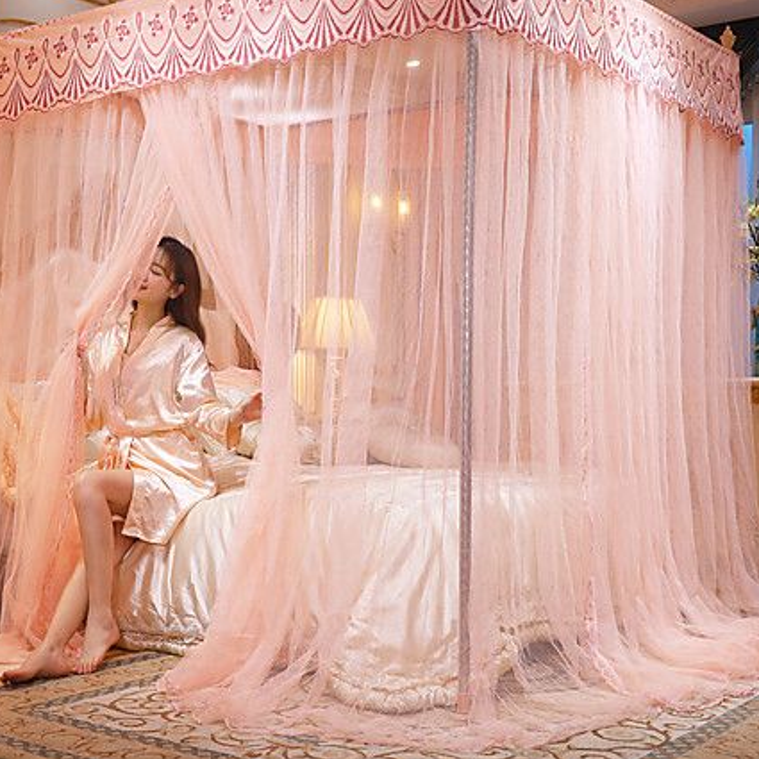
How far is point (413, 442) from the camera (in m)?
3.54
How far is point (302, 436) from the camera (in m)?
4.00
